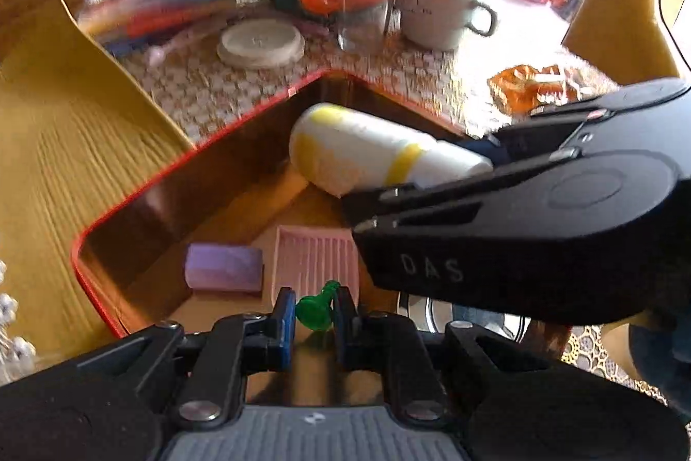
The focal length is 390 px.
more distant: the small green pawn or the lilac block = The lilac block
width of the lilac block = 2.3 centimetres
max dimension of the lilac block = 3.8 centimetres
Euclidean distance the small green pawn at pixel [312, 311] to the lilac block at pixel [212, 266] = 6.5 centimetres
